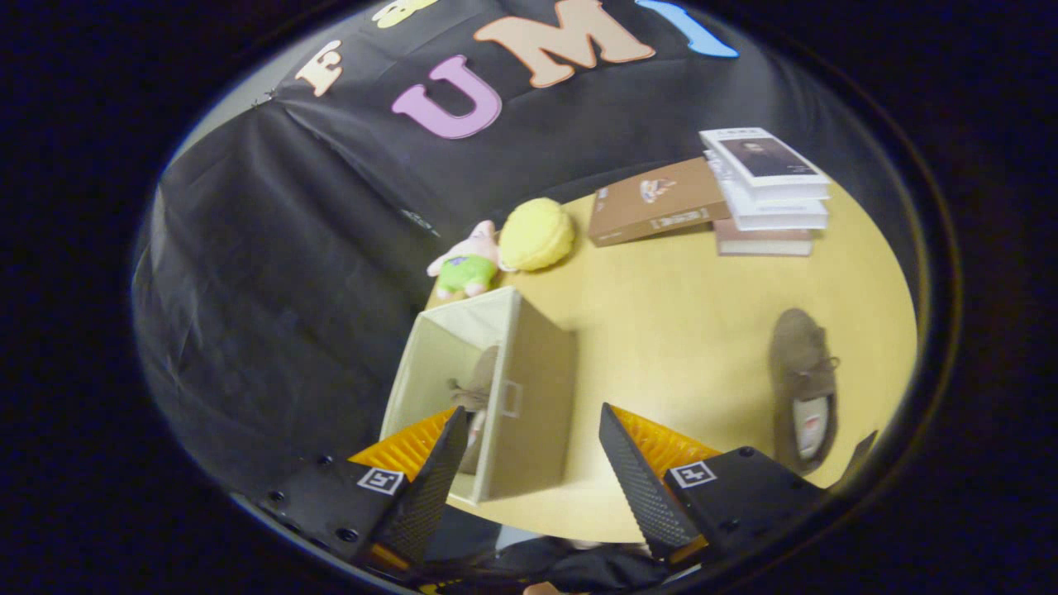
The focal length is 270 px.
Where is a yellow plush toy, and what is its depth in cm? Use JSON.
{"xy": [538, 228], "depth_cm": 49.5}
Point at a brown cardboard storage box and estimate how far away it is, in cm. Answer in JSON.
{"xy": [670, 199], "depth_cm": 39.0}
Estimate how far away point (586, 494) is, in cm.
26.5
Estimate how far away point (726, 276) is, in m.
0.337
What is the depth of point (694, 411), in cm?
26.7
